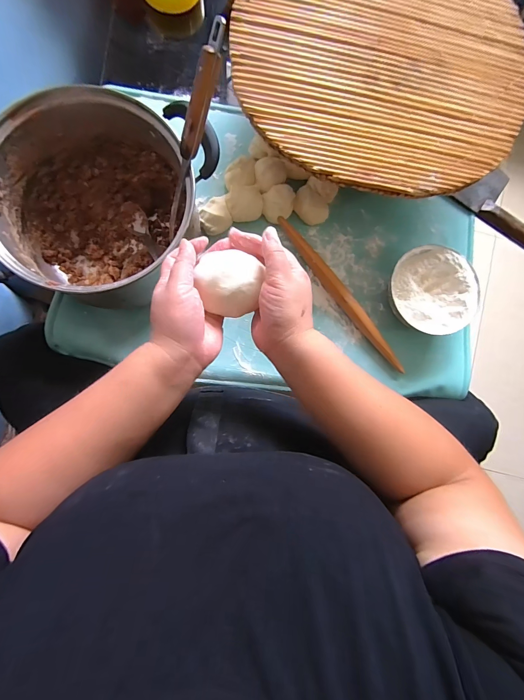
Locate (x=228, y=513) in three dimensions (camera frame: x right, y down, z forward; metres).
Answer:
(-0.021, 0.102, 0.192)

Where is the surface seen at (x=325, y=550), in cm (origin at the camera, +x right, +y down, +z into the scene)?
(3.6, 11.3, 17.4)

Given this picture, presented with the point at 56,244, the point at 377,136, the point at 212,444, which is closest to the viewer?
the point at 212,444

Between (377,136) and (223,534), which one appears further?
(377,136)

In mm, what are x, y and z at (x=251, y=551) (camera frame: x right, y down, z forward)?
(-6, 115, 176)

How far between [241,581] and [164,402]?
15.6cm

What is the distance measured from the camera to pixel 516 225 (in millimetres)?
571

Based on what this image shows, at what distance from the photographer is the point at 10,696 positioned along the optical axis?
130 mm

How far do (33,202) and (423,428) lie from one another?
1.953 ft

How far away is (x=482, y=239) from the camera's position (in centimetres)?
112.1

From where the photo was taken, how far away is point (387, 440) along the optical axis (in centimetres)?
27.8

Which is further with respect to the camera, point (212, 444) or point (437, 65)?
point (437, 65)

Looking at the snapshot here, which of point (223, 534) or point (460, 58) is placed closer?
point (223, 534)

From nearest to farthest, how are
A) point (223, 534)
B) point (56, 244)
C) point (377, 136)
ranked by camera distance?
point (223, 534) → point (377, 136) → point (56, 244)

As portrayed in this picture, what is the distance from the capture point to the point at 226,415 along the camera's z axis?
343 millimetres

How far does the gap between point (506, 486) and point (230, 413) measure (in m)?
1.602

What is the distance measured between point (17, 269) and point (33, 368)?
25.0cm

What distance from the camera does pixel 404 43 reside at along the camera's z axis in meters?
0.446

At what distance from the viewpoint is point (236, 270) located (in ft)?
0.963

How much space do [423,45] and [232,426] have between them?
0.607m

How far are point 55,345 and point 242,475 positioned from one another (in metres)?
0.409

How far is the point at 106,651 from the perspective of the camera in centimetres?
14.2

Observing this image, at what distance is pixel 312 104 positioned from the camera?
16.88 inches
